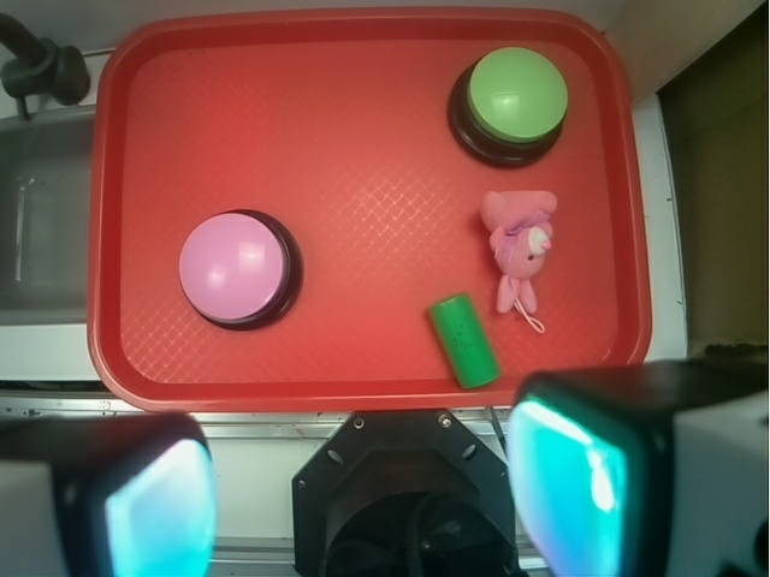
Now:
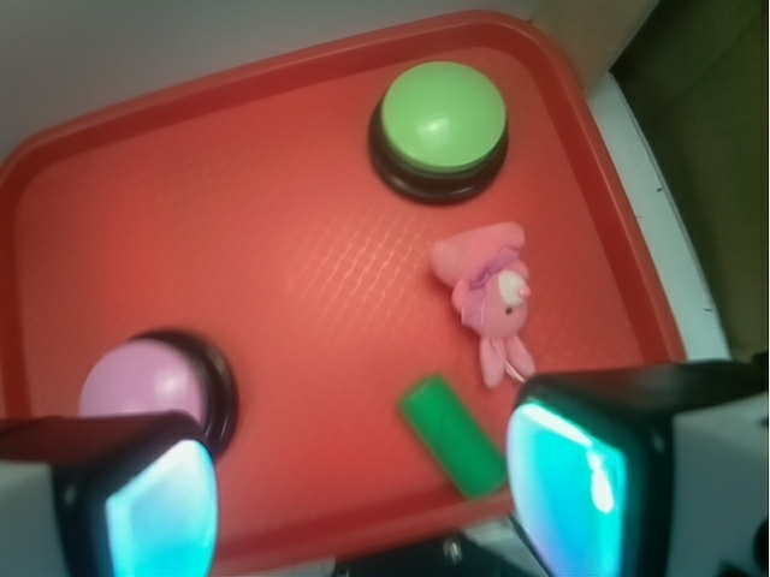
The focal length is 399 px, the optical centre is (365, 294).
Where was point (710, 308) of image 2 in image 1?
[681, 301]
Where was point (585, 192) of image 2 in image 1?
[610, 185]
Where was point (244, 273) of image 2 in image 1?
[327, 182]
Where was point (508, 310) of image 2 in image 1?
[530, 257]
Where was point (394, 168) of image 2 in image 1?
[466, 126]
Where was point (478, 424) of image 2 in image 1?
[484, 337]
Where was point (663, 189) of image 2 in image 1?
[672, 200]
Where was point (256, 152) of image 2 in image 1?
[355, 84]
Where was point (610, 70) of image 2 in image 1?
[657, 92]
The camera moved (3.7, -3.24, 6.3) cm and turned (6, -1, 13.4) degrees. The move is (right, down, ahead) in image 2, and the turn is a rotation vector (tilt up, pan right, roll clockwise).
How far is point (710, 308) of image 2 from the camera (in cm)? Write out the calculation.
In image 1: (681, 301)
Lens distortion: too large to triangulate
Estimated depth ≈ 24.0 cm
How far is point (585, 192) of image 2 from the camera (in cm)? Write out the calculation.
In image 1: (610, 185)
Lens distortion: too large to triangulate
Estimated depth ≈ 25.3 cm
